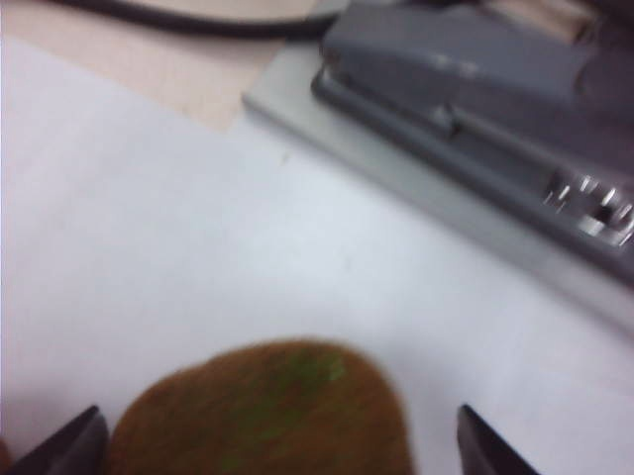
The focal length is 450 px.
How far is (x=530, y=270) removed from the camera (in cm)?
15.4

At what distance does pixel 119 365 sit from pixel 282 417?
0.227ft

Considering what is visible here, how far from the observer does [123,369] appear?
138mm

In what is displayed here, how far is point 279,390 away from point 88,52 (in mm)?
147

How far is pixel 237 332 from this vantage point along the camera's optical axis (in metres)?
0.143

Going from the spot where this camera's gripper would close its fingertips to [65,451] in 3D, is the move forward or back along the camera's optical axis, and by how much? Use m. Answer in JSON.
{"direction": "back", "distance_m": 0.018}

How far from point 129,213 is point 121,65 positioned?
0.192 feet

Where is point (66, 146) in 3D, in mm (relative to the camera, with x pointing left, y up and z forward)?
(89, 31, 157)

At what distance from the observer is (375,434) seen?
0.320 ft

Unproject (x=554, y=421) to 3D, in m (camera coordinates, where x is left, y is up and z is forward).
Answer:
(-0.072, -0.058, 0.142)

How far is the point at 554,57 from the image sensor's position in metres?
0.120

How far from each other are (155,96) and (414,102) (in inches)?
3.67

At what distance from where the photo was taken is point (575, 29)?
17.5 cm

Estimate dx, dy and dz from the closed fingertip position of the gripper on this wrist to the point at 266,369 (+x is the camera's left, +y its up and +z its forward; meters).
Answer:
(0.003, 0.008, 0.003)

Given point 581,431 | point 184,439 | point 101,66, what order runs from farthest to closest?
point 101,66 > point 581,431 > point 184,439

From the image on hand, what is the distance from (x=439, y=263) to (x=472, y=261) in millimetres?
11

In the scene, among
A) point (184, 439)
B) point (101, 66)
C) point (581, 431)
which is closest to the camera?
point (184, 439)

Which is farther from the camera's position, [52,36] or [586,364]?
[52,36]

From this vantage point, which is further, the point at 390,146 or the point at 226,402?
the point at 390,146

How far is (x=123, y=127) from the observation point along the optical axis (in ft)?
0.528

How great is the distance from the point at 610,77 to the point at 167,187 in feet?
0.442

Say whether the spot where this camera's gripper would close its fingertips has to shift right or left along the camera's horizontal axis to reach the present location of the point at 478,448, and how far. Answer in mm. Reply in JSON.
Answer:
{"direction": "right", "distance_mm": 37}

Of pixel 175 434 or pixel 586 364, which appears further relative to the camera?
pixel 586 364

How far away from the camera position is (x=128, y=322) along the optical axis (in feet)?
0.466

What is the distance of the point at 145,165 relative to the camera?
0.516 feet

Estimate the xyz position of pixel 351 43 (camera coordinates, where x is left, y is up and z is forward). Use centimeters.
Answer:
(-0.9, 6.0, 14.1)

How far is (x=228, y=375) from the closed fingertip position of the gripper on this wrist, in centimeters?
1.4
